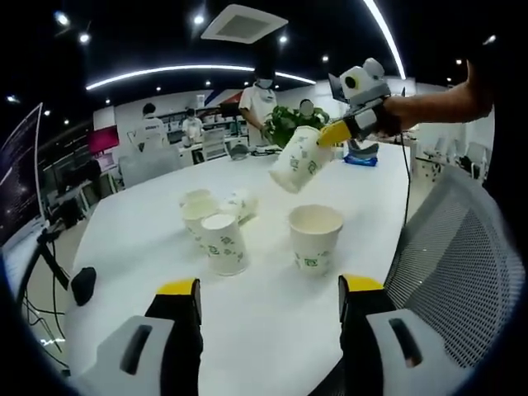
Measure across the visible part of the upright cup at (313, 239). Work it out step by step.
Real span ≈ 5.7 cm
Endpoints: (291, 239), (337, 239)
Span in the image = 337 − 291 = 46 px
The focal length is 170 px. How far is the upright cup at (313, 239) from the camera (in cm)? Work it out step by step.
Distance = focal length × real span ÷ span in the image = 170 × 5.7 ÷ 46 = 21.1 cm
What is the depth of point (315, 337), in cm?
14.5
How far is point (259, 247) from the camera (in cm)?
31.1
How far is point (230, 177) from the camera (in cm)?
74.1
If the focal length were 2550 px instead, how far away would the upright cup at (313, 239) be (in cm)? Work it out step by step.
Distance = focal length × real span ÷ span in the image = 2550 × 5.7 ÷ 46 = 316.0 cm
